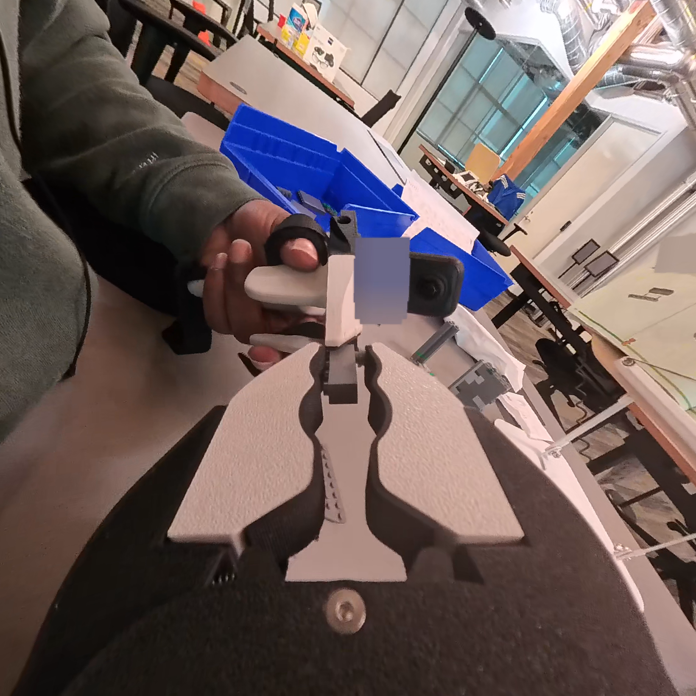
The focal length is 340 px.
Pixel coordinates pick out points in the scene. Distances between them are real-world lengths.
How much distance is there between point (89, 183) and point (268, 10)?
570.5cm

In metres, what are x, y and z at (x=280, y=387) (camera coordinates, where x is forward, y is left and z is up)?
(0.101, 0.020, -0.012)

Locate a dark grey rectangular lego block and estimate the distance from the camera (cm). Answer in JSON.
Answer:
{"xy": [340, 376], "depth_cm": 12.6}

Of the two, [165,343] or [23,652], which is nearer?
[23,652]

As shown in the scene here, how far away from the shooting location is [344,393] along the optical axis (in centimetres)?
12.7

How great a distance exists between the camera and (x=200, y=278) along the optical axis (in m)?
0.233

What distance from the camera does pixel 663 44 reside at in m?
3.530

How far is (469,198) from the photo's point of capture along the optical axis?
332.6cm

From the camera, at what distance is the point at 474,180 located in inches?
129.48

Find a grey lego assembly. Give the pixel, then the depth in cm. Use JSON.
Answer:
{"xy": [482, 381], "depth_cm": 41.3}

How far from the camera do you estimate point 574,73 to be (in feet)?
15.152

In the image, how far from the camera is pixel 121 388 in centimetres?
22.1

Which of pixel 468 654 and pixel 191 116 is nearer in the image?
pixel 468 654

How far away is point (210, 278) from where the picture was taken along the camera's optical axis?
0.215 metres

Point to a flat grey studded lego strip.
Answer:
(332, 491)

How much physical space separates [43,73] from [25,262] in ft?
0.694

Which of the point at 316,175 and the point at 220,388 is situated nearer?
the point at 220,388

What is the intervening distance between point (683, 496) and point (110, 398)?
205.2cm

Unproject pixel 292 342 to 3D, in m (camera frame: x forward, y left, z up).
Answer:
(0.186, 0.030, 0.002)

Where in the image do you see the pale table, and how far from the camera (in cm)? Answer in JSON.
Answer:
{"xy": [70, 427], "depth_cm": 18.9}
